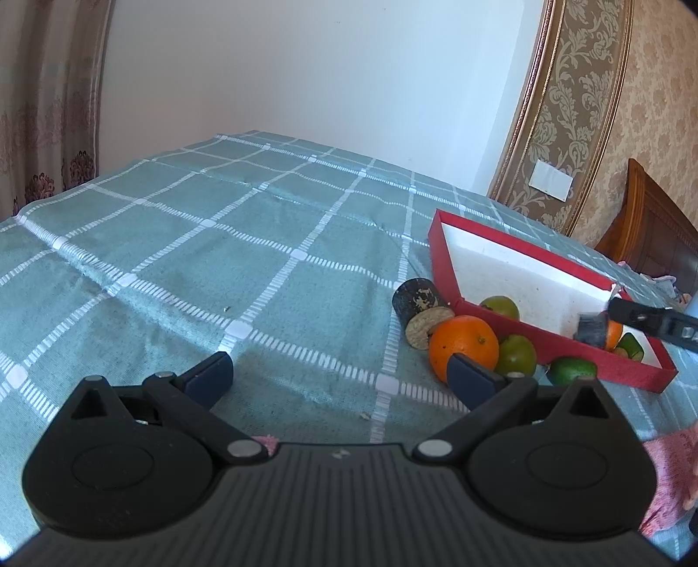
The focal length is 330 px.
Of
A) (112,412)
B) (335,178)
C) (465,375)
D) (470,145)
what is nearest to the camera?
(112,412)

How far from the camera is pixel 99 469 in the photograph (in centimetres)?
4.2

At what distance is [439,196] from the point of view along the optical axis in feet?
1.726

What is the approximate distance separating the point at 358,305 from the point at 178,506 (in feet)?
0.606

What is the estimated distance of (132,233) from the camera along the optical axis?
0.221m

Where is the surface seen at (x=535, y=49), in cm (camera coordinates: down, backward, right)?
(-60.1, -58.8, 52.0)

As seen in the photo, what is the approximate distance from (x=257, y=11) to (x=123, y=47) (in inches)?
15.63

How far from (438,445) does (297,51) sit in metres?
0.870

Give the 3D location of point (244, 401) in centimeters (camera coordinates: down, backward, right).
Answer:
(5.7, -13.6, -4.4)

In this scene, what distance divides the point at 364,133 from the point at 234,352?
2.553ft

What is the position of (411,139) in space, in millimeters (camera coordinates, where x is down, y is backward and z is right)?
(-371, -816, 194)

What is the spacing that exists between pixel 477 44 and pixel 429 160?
382mm

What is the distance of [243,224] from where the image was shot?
276 millimetres

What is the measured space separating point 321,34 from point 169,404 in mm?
867

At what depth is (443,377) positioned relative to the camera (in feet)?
0.544

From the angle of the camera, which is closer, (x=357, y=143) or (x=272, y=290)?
(x=272, y=290)

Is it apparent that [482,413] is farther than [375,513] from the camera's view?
Yes

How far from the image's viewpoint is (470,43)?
0.665 meters

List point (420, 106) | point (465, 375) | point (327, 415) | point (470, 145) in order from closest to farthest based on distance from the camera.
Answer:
point (465, 375) < point (327, 415) < point (420, 106) < point (470, 145)

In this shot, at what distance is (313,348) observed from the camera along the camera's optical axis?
0.176 meters

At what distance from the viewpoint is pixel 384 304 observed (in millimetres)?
227

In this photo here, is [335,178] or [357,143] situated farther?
[357,143]

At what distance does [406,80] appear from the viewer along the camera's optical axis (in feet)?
2.391
